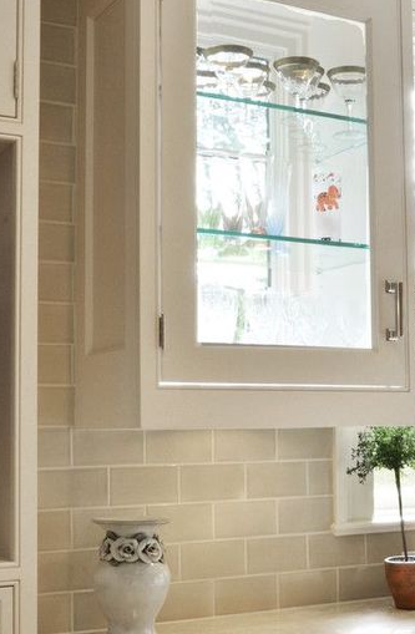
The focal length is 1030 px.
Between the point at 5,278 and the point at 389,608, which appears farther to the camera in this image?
the point at 389,608

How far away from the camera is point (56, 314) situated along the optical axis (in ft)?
7.48

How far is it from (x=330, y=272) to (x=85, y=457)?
68 centimetres

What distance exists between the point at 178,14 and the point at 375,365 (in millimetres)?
835

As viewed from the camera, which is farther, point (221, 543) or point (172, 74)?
point (221, 543)

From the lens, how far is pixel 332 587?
2.56 m

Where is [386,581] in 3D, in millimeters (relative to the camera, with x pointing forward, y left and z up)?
(2533, -447, -659)

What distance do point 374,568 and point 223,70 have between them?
1.33 m

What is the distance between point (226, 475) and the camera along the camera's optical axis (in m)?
2.45

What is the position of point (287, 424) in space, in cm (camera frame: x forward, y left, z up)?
(212, -16, -22)

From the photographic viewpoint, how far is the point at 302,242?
218cm

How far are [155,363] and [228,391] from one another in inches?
6.7

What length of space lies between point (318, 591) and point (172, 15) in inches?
55.4

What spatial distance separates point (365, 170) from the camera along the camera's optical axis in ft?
7.44

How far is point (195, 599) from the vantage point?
2.37 meters

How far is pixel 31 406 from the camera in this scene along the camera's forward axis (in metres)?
1.95

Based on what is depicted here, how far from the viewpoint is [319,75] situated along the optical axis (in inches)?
88.8

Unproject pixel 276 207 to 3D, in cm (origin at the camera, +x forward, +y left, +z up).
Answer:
(216, -14, 23)

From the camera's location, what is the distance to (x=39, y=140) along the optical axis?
2.20 metres

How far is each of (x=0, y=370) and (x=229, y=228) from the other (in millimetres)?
539
